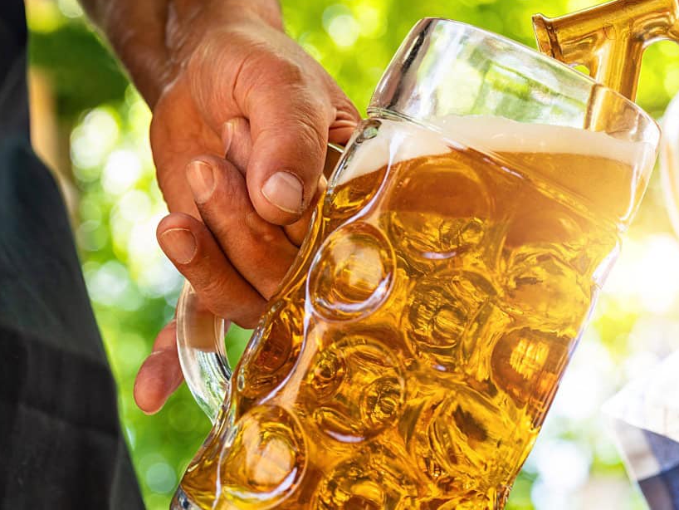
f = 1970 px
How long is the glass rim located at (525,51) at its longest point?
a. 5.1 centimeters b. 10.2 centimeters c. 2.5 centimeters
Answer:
b
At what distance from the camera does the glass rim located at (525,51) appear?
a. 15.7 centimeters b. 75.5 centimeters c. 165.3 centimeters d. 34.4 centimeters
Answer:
b
